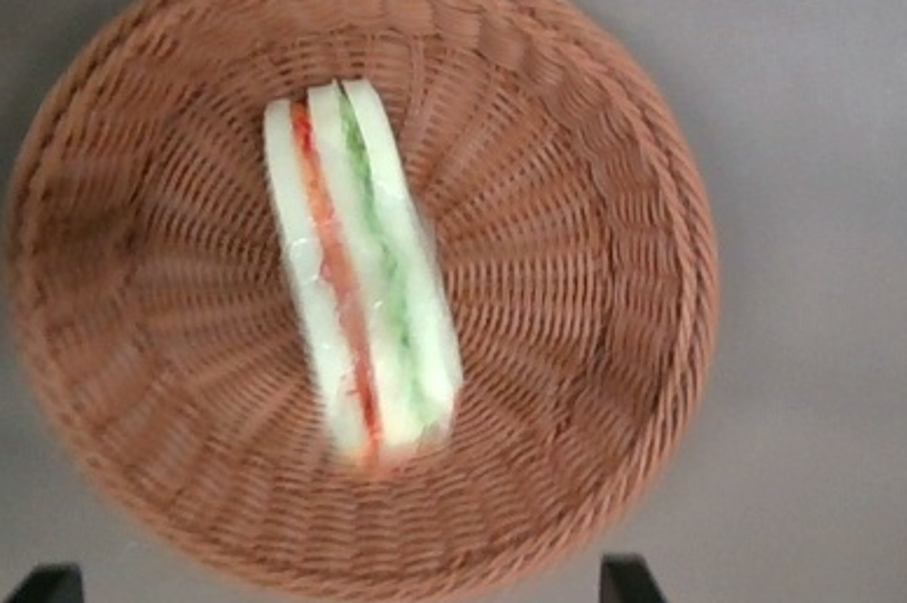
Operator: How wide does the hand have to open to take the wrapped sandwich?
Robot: 0.052 meters
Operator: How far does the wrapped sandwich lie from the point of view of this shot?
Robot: 0.320 meters
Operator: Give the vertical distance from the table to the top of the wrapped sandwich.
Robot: 0.131 meters
